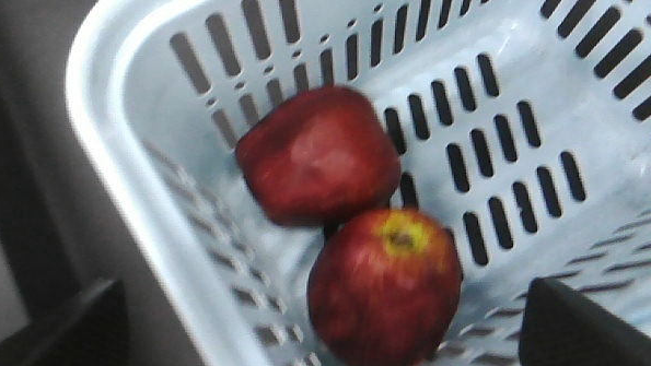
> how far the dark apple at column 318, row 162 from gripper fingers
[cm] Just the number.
15.3
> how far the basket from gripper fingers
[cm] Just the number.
28.6
